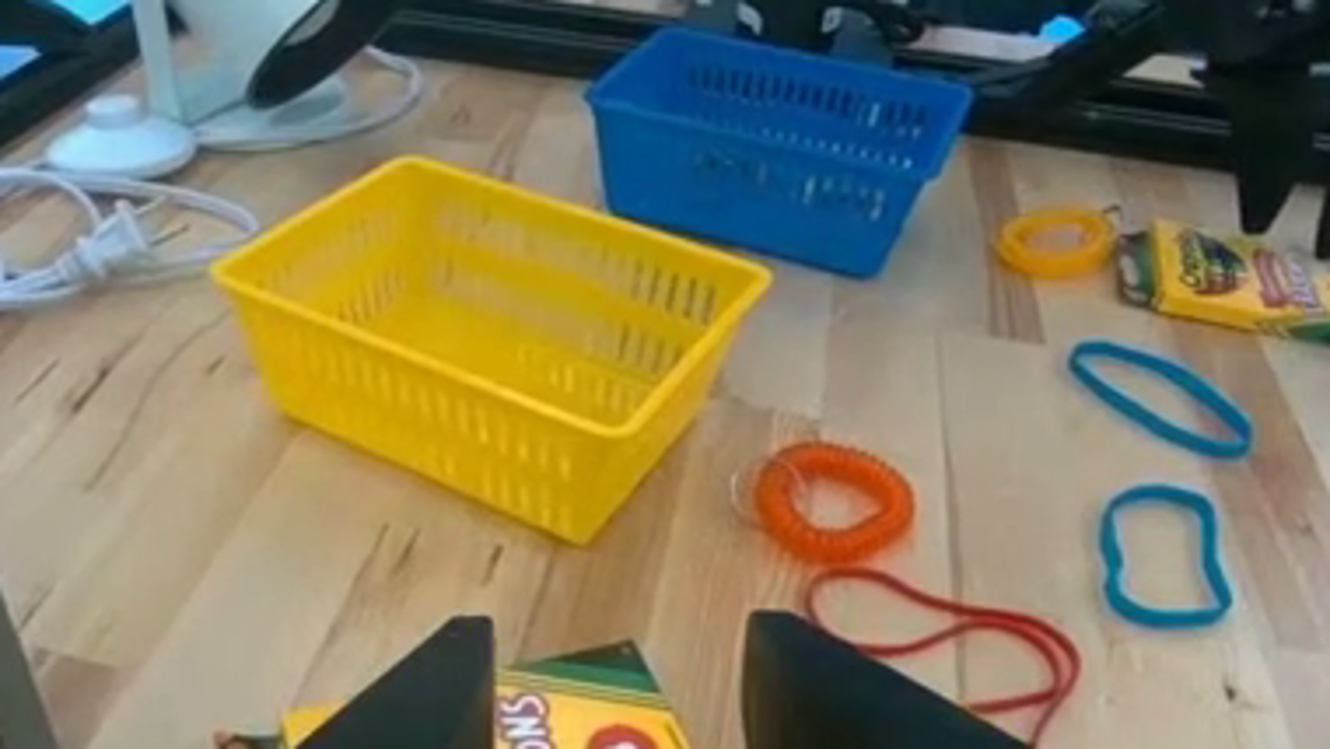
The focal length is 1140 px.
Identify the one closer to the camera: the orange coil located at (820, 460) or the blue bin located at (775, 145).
orange coil
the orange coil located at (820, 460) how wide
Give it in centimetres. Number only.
5.2
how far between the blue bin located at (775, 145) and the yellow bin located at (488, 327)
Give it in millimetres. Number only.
143
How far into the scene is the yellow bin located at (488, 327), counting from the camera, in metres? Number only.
0.440
